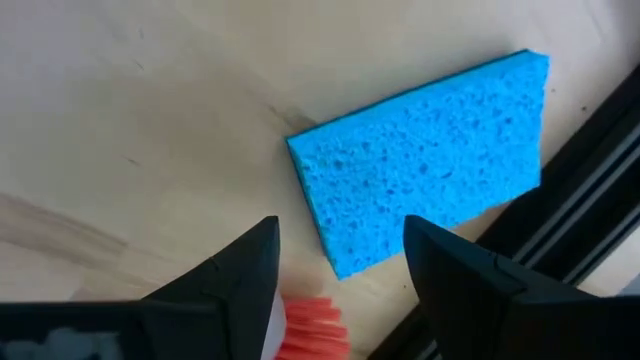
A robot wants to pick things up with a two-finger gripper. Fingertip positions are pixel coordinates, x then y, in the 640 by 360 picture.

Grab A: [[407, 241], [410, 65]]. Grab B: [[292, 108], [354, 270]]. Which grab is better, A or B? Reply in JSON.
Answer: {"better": "A", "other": "off_balance"}

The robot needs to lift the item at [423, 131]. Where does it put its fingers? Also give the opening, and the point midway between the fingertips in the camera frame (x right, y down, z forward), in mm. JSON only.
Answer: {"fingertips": [[404, 59], [430, 236]], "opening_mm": 85, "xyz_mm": [43, -7, 137]}

